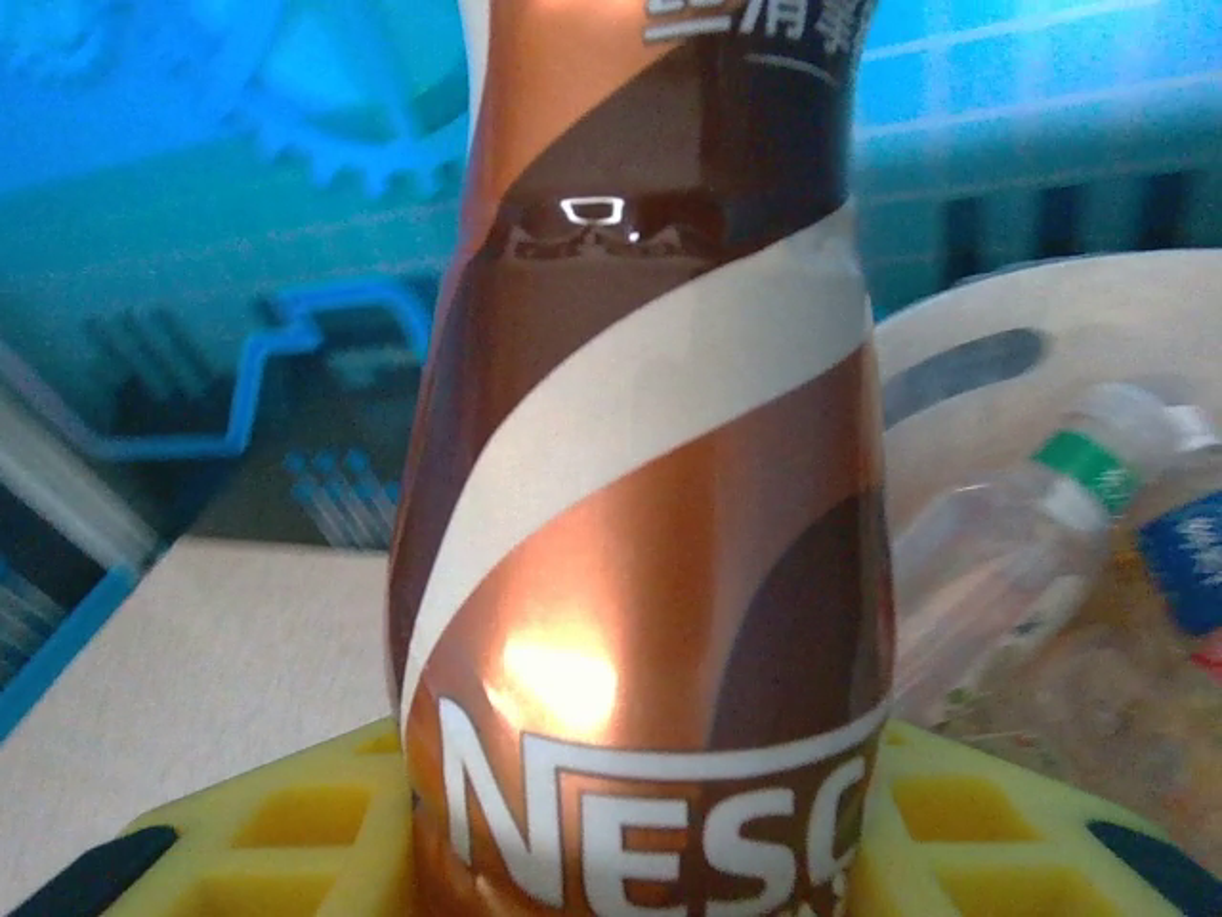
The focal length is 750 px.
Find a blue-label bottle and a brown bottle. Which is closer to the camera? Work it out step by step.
Blue-label bottle: at (1184, 545), depth ≈ 28.8 cm
Brown bottle: at (650, 497), depth ≈ 5.6 cm
Comparison: 5.6 < 28.8
Closer: brown bottle
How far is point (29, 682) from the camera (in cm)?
77.4
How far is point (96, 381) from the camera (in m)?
0.692
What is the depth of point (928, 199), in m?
0.372
